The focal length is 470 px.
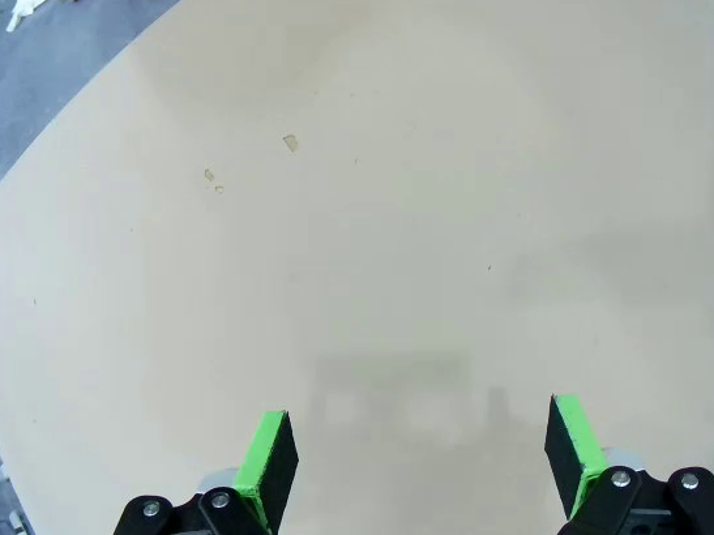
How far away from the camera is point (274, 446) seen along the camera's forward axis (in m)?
0.122

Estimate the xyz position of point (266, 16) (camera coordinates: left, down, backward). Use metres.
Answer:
(0.065, -0.179, -0.300)

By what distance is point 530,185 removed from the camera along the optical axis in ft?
0.785

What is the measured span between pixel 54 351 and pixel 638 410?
391 mm

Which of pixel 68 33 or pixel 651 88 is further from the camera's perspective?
pixel 68 33

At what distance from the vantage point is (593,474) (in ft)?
0.310

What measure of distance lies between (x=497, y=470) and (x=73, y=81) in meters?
1.966

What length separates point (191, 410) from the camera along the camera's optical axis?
0.270 m

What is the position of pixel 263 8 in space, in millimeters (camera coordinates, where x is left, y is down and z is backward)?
(69, -187, -303)

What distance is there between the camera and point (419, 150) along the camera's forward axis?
0.845 feet

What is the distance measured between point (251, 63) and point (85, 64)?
68.04 inches

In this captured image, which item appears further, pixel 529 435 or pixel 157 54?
pixel 157 54

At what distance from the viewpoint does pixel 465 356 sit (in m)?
0.235

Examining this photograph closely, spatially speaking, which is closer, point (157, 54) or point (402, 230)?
point (402, 230)

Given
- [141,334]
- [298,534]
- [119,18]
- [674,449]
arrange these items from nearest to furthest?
[674,449]
[298,534]
[141,334]
[119,18]

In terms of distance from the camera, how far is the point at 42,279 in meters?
0.319

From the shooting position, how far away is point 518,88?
0.249 meters

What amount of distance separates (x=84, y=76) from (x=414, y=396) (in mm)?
1872

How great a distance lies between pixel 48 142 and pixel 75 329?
0.553 feet

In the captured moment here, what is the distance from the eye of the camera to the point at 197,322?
27.7cm

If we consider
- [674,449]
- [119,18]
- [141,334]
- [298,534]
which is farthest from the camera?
[119,18]

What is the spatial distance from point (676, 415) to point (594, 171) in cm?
14.0

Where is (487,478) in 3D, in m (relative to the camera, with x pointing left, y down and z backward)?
(-0.067, 0.110, -0.222)
